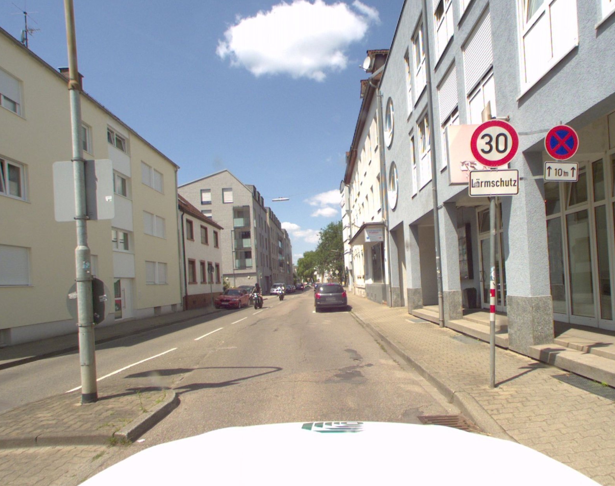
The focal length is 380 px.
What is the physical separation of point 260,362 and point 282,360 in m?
0.43

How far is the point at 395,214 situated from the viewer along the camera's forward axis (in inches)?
645

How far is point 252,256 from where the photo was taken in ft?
174

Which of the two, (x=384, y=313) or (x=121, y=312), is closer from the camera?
(x=384, y=313)

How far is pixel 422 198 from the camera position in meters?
12.1

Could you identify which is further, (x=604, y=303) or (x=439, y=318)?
(x=439, y=318)

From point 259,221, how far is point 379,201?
40.1m

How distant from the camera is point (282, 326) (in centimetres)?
1350

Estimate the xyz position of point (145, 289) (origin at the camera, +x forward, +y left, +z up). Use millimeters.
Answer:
(20900, 8705, -2564)

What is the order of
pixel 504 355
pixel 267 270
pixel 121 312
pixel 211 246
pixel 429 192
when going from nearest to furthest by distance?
pixel 504 355 < pixel 429 192 < pixel 121 312 < pixel 211 246 < pixel 267 270

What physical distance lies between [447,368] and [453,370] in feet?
1.35

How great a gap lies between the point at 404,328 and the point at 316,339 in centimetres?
260

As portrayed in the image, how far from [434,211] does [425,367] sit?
5832 mm

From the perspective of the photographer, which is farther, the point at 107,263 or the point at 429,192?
the point at 107,263

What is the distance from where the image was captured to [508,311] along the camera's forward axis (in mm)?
6608

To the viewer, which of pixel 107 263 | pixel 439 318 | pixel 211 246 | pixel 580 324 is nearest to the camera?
pixel 580 324

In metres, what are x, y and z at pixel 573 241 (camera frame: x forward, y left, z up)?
(7.80, -5.68, 0.02)

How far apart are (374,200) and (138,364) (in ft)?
53.9

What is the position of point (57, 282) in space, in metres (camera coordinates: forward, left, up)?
(14.33, 9.09, -1.48)

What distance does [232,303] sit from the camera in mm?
26555

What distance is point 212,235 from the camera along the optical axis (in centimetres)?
3350

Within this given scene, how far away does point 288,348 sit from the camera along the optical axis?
8.72 meters

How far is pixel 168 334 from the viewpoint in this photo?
13.5 m
